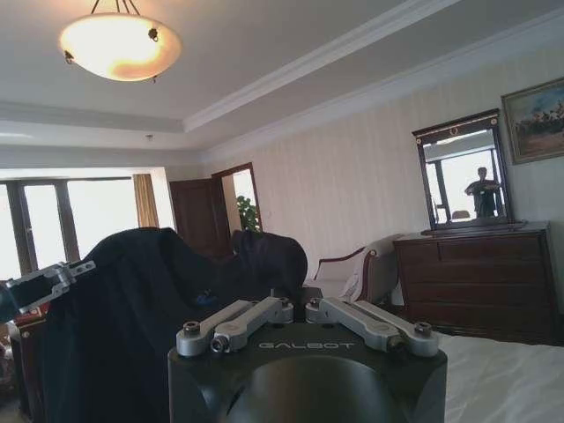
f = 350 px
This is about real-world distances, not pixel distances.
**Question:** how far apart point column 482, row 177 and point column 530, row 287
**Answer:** 3.3 feet.

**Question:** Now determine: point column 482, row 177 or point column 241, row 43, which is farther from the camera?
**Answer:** Point column 482, row 177.

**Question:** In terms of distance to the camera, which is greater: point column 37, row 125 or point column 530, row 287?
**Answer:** Point column 37, row 125.

